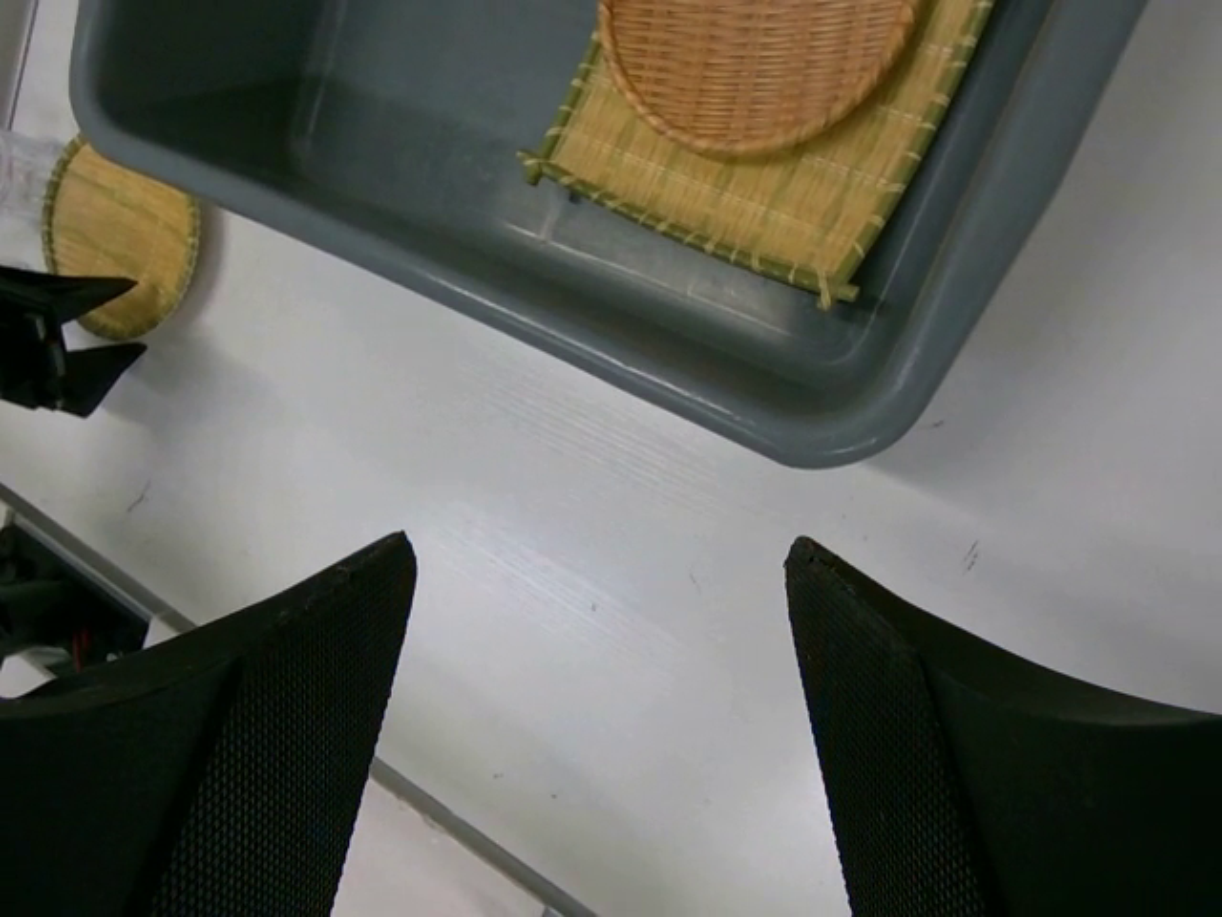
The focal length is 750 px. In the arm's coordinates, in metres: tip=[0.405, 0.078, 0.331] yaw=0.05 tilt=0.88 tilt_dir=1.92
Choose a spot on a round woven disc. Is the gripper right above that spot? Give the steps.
Round woven disc: pixel (736, 77)
Going straight down, the gripper lands at: (802, 466)
Offset right in the picture ≈ -0.034 m
Offset up in the picture ≈ 0.218 m
Picture right, in the arm's axes = (cos(yaw), sin(yaw)) = (cos(0.05), sin(0.05)) = (0.999, 0.050)
Picture up, in the arm's axes = (-sin(yaw), cos(yaw)) = (-0.050, 0.999)
Move = offset right · picture right + offset up · picture up = -0.034 · (0.999, 0.050) + 0.218 · (-0.050, 0.999) = (-0.045, 0.216) m
New position = tip + move = (0.405, 0.078) + (-0.045, 0.216) = (0.360, 0.294) m
Length of the move = √((-0.045)² + 0.216²) = 0.221 m
Lined up (within 0.02 m)? 0.221 ≥ 0.02, so no
